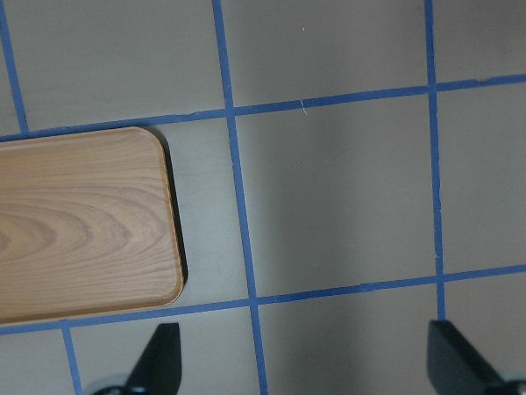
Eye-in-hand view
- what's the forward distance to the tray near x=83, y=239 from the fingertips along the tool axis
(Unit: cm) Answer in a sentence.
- Along the gripper's pointing direction, the tray near x=83, y=239 lies ahead of the fingertips by 33.4 cm.
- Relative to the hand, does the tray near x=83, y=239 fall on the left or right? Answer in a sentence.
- Horizontally, the tray near x=83, y=239 is offset from the gripper to the left.
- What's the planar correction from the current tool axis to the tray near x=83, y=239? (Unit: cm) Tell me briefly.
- You'd move 24.1 cm to the left and 4.3 cm down.
